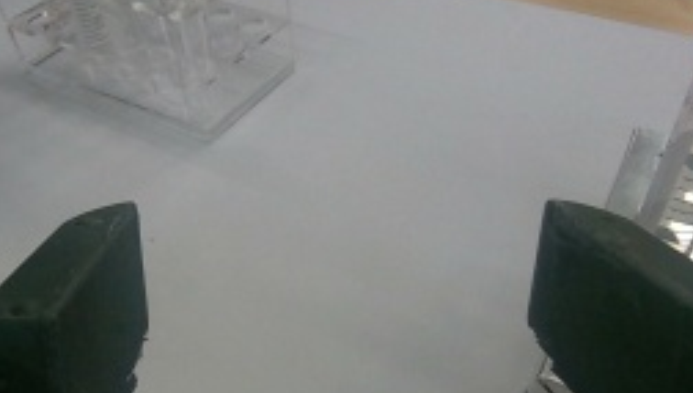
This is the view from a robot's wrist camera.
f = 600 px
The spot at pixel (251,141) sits 12.3 inches from the camera.
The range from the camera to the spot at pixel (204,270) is 9.8 inches.
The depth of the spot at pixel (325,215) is 10.7 inches.
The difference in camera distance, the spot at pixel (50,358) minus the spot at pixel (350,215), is -8.1 inches.
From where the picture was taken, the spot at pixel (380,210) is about 10.8 inches away.
